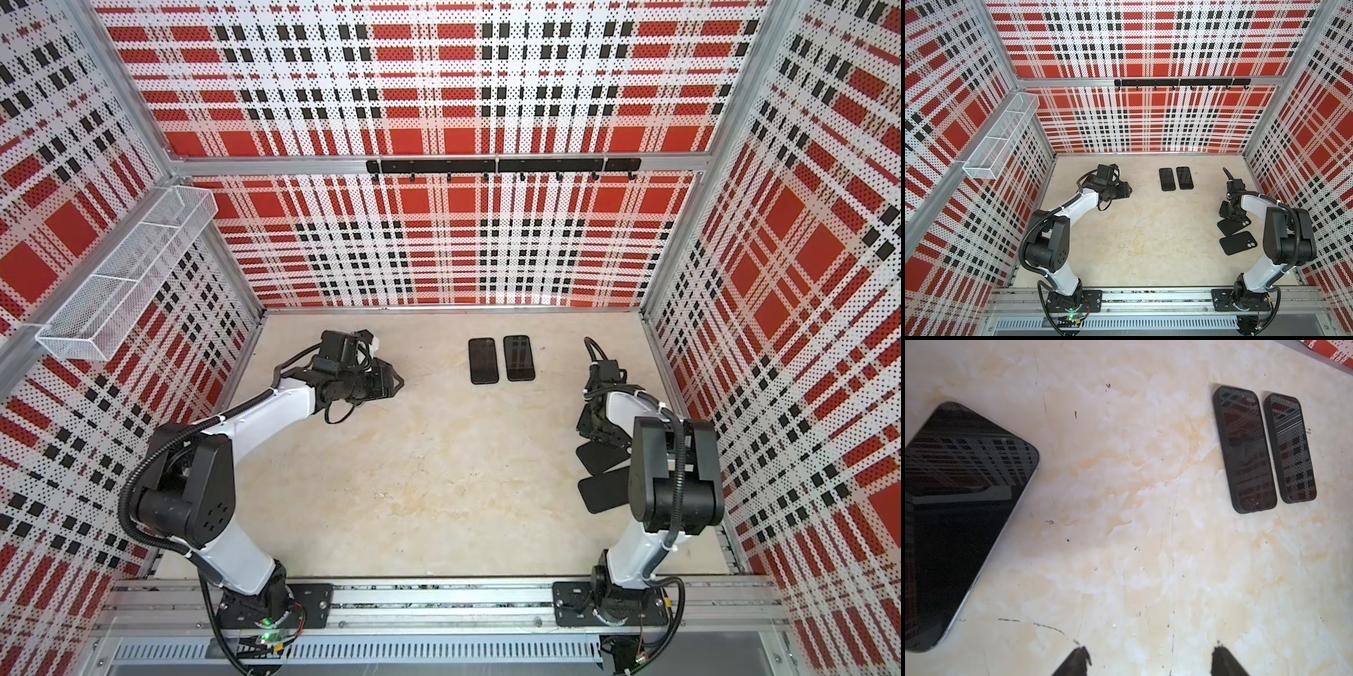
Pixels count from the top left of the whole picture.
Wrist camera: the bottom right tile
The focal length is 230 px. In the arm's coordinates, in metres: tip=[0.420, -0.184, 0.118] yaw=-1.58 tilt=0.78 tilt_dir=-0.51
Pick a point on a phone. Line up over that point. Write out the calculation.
Phone: pixel (928, 525)
Where the gripper would land: (1093, 622)
Error right in the picture ≈ -0.110 m
Error up in the picture ≈ 0.064 m
Picture right, in the arm's axes = (cos(yaw), sin(yaw)) = (cos(-1.58), sin(-1.58)) = (-0.009, -1.000)
Picture up, in the arm's axes = (-sin(yaw), cos(yaw)) = (1.000, -0.009)
Move = error right · picture right + error up · picture up = -0.110 · (-0.009, -1.000) + 0.064 · (1.000, -0.009) = (0.065, 0.109) m
Target = tip + move = (0.420, -0.184) + (0.065, 0.109) = (0.485, -0.075) m
Distance to move = √(0.065² + 0.109²) = 0.127 m
Lined up before the move (within 0.02 m)? 0.127 ≥ 0.02, so no
